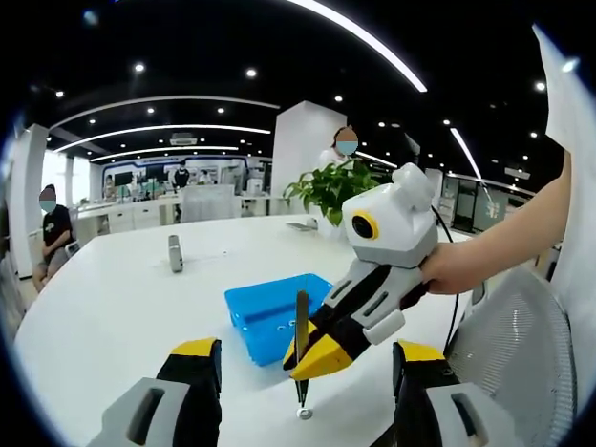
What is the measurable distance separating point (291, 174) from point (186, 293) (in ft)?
9.701

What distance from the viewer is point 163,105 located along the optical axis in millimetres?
2851

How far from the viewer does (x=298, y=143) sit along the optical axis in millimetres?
3024

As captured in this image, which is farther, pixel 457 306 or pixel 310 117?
pixel 310 117

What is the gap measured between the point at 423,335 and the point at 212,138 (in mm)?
5551

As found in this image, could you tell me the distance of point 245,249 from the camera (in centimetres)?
63.7

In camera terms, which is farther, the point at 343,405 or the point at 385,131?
the point at 385,131

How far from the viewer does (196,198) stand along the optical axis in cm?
154.3

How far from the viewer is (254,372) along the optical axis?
0.624 feet

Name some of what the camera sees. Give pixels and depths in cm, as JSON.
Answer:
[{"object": "tweezers", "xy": [301, 329], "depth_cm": 13.9}, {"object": "lone washer", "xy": [305, 414], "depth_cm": 13.6}, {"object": "blue container", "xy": [269, 316], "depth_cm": 30.4}]

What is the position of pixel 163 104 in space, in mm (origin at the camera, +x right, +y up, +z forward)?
(-2657, 2424, 2817)

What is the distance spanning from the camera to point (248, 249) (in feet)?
2.094

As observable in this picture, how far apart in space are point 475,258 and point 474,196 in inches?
224.96

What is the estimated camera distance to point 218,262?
1.713ft

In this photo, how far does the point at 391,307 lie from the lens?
12.6 cm

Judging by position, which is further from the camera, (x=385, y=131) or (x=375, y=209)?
(x=385, y=131)

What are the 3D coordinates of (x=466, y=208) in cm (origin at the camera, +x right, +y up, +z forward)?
(439.4, 53.2, 394.3)

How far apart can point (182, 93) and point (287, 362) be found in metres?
4.059
